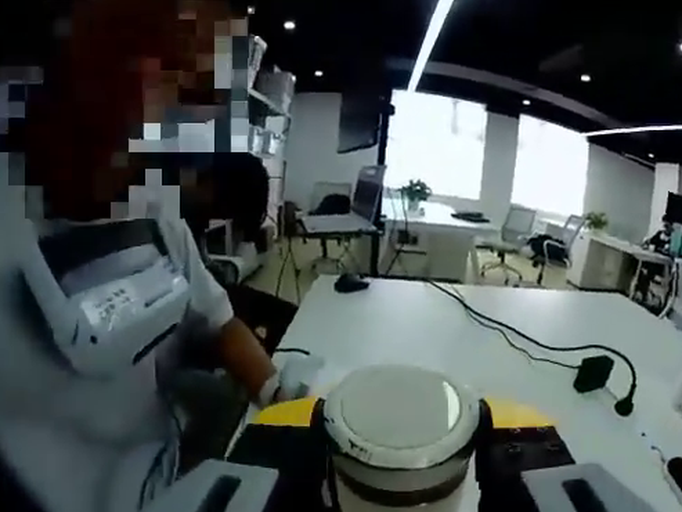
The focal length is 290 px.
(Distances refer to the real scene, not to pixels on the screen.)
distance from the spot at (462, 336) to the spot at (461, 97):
5.10 meters
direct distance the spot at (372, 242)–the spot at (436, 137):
4.06 meters
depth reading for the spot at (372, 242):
1.29 meters
